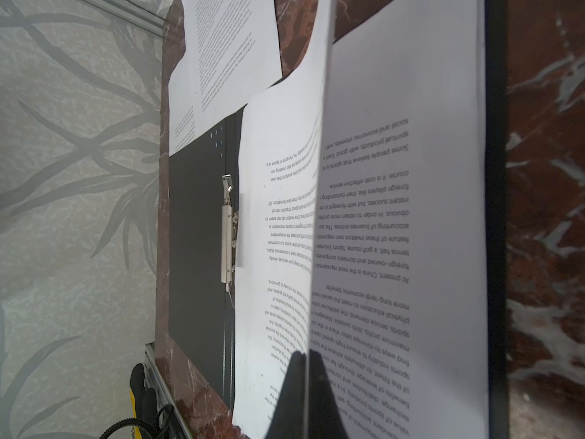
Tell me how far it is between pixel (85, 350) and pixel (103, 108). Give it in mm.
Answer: around 497 millimeters
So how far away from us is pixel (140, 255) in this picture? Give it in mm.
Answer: around 617 millimeters
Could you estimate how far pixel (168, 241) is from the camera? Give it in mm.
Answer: around 485 millimeters
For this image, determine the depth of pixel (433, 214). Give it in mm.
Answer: around 114 millimeters
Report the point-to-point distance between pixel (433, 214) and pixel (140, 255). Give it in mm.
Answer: around 669 millimeters
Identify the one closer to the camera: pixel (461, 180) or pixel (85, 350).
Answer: pixel (461, 180)
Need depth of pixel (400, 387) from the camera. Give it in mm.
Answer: around 125 millimeters
